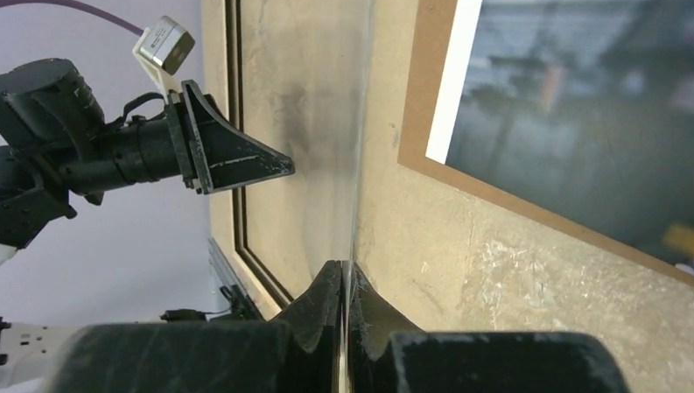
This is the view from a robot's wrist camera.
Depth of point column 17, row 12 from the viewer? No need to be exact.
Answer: about 0.62 m
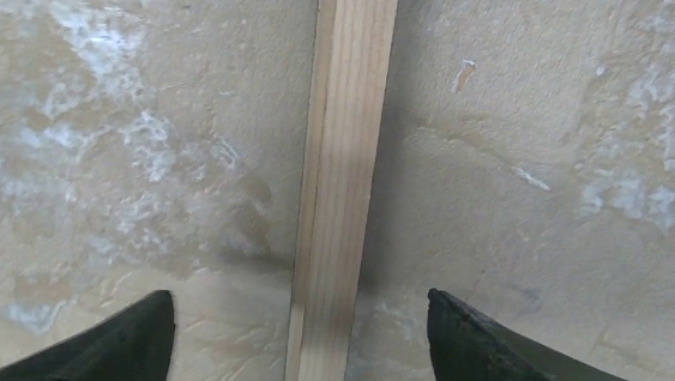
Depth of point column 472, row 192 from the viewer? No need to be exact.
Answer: about 0.16 m
